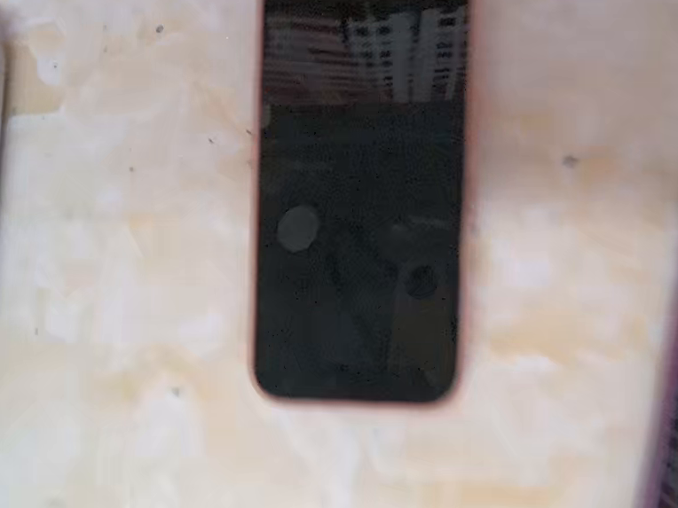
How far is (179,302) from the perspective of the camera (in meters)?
0.216

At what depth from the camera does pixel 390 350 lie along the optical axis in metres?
0.196

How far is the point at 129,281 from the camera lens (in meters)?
0.219

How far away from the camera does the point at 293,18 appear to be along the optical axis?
209 millimetres

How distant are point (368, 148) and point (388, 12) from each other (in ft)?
0.141

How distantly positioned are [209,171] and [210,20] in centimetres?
5.0

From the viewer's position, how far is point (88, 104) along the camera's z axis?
22.5 centimetres

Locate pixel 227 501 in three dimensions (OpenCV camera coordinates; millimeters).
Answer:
(-38, 83, 210)

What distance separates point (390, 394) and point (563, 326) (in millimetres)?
64

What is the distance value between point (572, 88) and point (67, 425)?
21.0cm

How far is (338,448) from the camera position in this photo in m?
0.206

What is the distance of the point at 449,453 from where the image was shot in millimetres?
201

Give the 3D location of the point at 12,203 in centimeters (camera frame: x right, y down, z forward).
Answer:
(-11.5, -1.6, 22.5)

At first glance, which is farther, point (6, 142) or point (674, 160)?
point (6, 142)

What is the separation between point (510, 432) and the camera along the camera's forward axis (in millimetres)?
199

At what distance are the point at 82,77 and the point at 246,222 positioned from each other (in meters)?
0.076

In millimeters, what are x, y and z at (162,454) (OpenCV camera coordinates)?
(-61, 67, 214)

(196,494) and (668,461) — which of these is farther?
(196,494)

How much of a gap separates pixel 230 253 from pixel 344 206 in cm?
4.5

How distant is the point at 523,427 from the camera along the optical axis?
0.199 m
